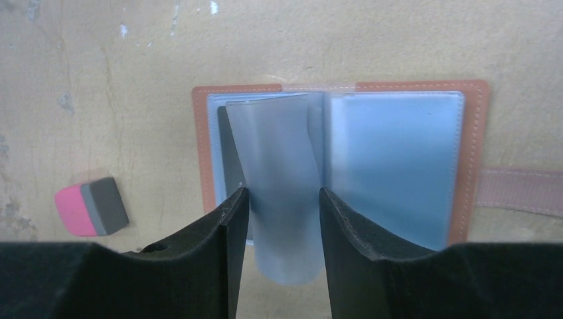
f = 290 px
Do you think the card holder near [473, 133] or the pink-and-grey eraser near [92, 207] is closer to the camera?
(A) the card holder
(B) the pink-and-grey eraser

A

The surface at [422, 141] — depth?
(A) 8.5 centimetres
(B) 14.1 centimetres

B

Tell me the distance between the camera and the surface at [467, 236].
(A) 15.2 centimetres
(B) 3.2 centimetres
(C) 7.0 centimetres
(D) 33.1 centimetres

A

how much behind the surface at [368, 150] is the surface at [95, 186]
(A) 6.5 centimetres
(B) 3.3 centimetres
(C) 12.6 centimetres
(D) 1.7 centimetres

A

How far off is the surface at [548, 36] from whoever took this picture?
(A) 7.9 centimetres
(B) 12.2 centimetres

B

